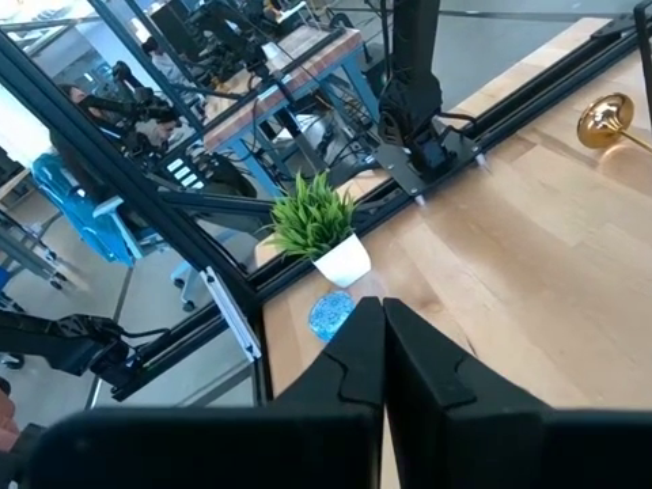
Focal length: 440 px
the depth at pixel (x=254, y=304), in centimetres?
approx. 69.9cm
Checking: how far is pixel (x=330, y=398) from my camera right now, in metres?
approx. 0.061m
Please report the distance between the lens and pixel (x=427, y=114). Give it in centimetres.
approx. 59.9cm
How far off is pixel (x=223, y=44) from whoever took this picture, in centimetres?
approx. 229.4cm
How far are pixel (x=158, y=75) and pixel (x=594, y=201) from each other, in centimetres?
approx. 176.6cm
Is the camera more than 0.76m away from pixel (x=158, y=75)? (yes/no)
yes
